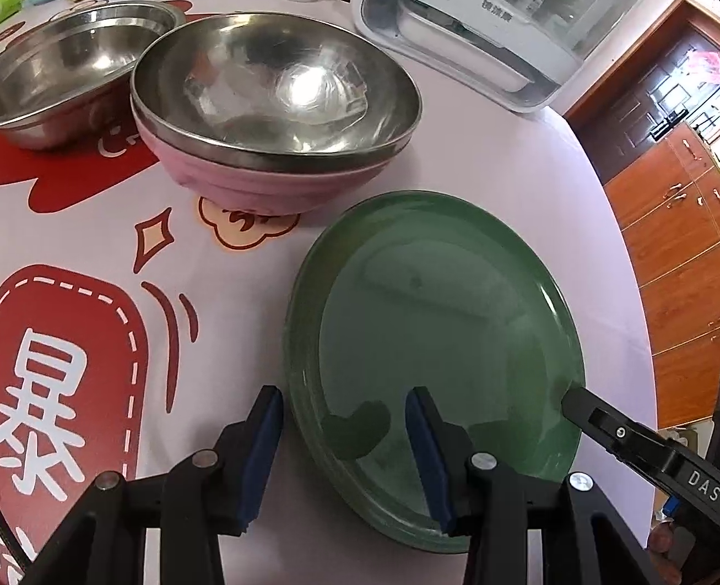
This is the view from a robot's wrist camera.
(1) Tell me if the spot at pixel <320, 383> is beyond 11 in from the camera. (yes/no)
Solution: no
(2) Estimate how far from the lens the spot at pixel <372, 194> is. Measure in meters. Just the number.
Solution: 0.187
